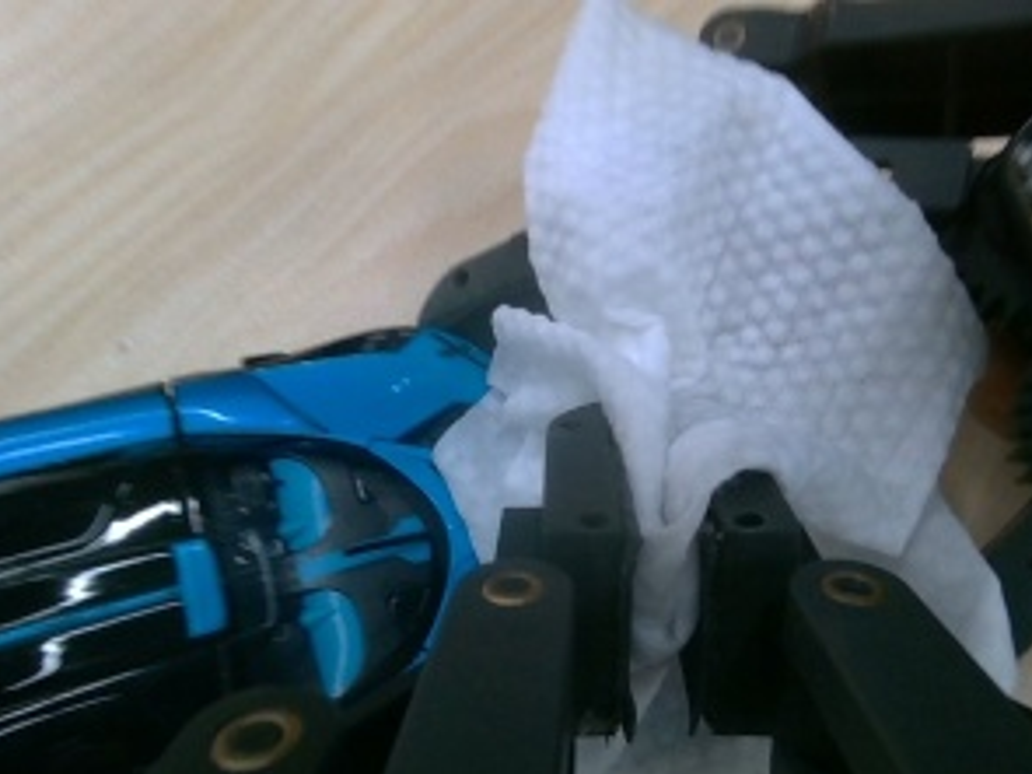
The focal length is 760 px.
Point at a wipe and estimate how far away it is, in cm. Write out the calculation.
Location: (764, 330)
Edge pixels: (493, 357), (982, 334)
Apparent size = sqrt((982 - 493)**2 + (357 - 334)**2) = 490 px
True size ~ 6.3 cm
Depth = focal length * true size / apparent size = 760 * 6.3 / 490 = 9.8 cm
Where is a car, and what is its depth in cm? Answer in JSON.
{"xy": [120, 555], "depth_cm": 9.2}
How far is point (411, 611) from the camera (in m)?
0.104
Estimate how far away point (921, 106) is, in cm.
10.9
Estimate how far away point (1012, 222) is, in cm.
9.9
